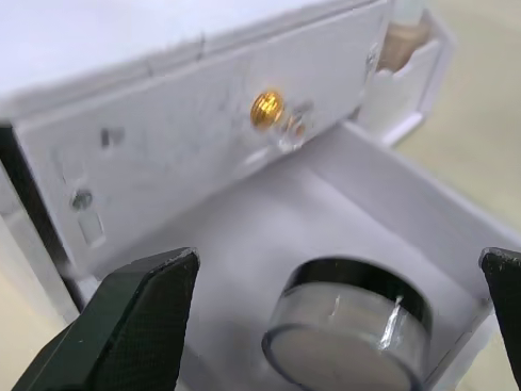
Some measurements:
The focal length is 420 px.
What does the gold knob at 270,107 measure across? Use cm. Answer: 1.5
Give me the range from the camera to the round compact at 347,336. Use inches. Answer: 5.0
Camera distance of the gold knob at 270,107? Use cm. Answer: 15.2
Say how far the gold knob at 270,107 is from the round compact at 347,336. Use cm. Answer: 8.5
